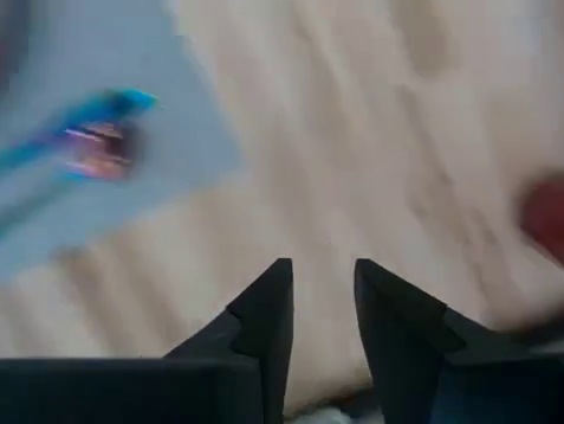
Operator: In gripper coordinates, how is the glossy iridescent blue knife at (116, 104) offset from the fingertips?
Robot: left by 140 mm, up by 31 mm and forward by 195 mm
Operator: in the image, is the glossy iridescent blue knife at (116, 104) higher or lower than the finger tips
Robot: higher
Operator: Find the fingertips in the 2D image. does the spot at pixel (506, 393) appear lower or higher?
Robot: lower
